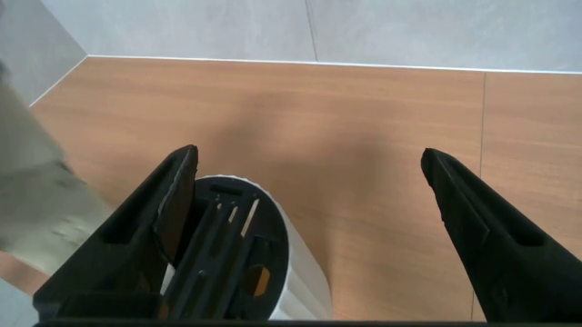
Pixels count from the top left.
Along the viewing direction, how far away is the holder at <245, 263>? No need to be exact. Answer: Approximately 207 mm.
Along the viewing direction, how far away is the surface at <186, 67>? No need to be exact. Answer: Approximately 795 mm.
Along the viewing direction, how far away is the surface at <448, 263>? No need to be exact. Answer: Approximately 356 mm.
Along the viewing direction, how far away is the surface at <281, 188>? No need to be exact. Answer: Approximately 478 mm.
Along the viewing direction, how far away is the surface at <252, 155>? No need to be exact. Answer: Approximately 537 mm.
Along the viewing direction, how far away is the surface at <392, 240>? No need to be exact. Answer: Approximately 390 mm.
